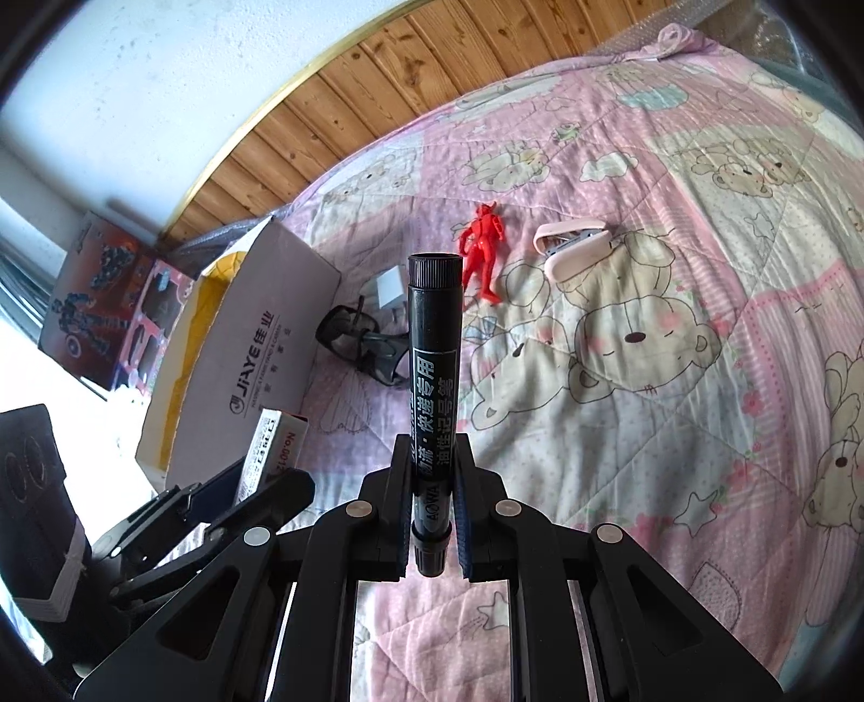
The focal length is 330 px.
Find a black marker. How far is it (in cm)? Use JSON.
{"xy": [433, 274], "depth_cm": 7.7}
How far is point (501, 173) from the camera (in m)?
0.326
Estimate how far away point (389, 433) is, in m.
0.256
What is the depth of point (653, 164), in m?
0.219
